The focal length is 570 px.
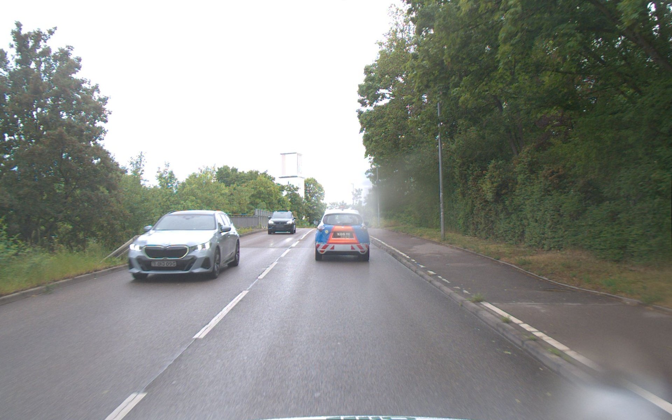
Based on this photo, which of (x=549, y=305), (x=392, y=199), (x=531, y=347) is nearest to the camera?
(x=531, y=347)

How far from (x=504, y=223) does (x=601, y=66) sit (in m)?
6.32

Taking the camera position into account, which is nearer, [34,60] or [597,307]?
[597,307]

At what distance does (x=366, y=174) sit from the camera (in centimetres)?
6725

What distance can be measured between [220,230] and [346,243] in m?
4.01

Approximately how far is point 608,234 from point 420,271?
442cm

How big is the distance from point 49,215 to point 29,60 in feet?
14.5

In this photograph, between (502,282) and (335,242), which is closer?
(502,282)

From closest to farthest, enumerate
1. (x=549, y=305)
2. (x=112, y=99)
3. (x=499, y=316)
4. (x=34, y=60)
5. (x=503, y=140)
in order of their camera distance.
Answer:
(x=499, y=316) < (x=549, y=305) < (x=34, y=60) < (x=112, y=99) < (x=503, y=140)

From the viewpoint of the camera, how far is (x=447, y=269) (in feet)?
46.4

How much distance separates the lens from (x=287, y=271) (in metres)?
14.4

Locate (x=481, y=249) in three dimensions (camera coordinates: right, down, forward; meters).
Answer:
(4.48, 1.29, 18.08)

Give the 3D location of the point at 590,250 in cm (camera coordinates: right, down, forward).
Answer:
(625, 104, 1418)

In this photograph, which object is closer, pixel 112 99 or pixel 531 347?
pixel 531 347

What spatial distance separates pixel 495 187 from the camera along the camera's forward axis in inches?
775

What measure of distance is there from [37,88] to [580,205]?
14410 mm

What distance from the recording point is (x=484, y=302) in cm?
905

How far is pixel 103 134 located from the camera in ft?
56.7

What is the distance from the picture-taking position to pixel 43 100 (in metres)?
15.4

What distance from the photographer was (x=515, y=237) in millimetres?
19563

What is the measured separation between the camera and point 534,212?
704 inches

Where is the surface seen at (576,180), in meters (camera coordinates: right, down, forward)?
(6.58, -0.69, 15.79)

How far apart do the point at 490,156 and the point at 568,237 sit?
8862mm
